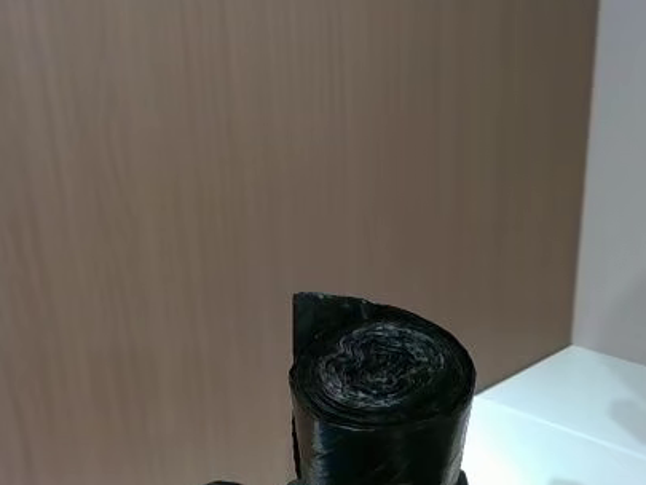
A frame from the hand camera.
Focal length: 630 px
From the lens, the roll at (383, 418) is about 149 mm away.
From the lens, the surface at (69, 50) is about 440 mm away.
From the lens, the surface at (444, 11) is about 658 mm away.
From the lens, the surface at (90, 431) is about 483 mm away.
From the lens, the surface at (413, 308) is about 697 mm away.
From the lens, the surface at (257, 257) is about 557 mm away.
